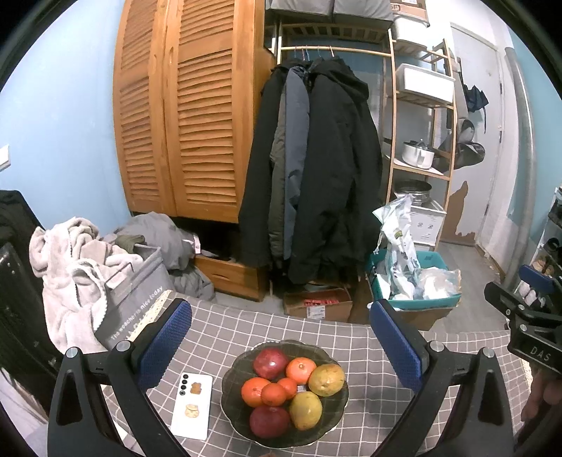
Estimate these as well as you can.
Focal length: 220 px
Say the depth of the fruits located at <292, 387>. Give it in inches. Answer: 13.0 inches
I need the actual distance from the fruits located at <292, 387> to the white phone located at <192, 404>, not the on-screen one. Give it in inches. Answer: 8.1 inches
Where along the depth axis is the dark bowl located at <232, 378>, counting from the camera? Give it in inches. Answer: 14.4 inches
Camera-to-white phone located at <192, 404> range? Give it in inches. Answer: 12.1 inches
How far is the dark bowl located at <232, 378> to the spot at <135, 79>? Give it in inches. Answer: 45.2 inches
